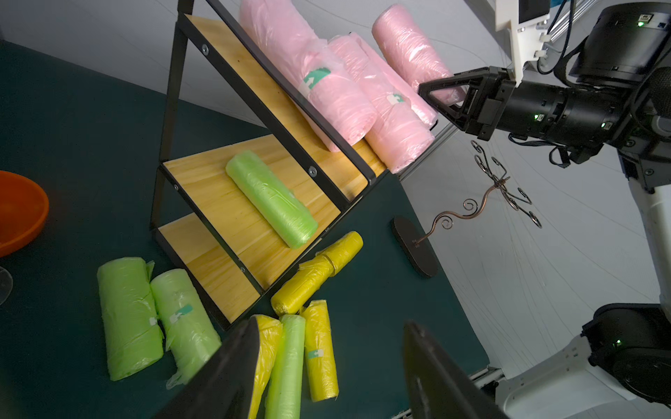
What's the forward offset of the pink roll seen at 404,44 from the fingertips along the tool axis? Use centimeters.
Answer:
28.3 centimeters
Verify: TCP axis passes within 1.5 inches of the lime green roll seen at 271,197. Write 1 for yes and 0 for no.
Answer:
0
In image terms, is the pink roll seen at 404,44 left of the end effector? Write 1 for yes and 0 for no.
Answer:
0
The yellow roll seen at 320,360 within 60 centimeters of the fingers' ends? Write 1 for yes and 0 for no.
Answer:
1
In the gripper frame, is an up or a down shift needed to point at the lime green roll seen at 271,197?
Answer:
down
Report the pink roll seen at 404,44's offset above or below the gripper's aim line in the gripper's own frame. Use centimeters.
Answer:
12.0 centimeters up
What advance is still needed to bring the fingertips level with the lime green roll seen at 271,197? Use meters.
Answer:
0.215 meters
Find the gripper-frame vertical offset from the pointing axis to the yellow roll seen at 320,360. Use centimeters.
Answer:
30.8 centimeters down
